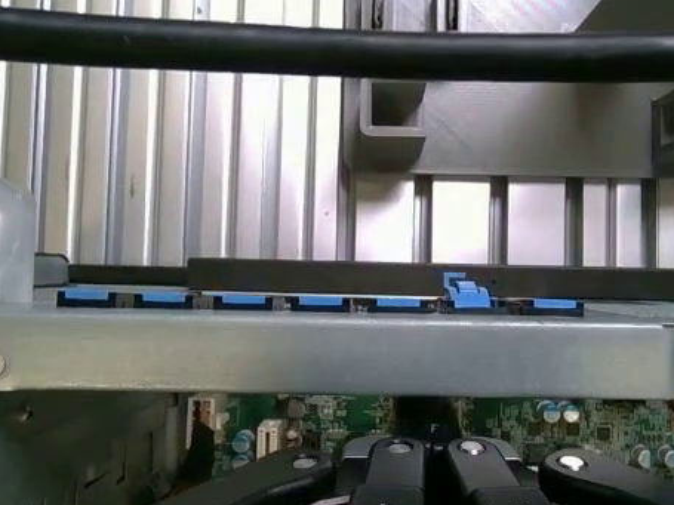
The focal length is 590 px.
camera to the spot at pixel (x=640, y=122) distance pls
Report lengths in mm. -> 290 mm
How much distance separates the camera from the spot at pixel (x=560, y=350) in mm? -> 126 mm
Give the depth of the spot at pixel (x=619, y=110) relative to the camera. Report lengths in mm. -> 291 mm
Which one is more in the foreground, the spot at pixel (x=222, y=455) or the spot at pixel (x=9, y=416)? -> the spot at pixel (x=9, y=416)
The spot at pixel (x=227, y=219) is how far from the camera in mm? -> 307 mm
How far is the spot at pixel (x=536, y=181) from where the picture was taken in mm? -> 298 mm
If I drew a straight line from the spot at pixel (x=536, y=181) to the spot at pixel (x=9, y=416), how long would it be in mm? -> 251 mm
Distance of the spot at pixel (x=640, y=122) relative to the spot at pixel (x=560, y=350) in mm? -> 216 mm
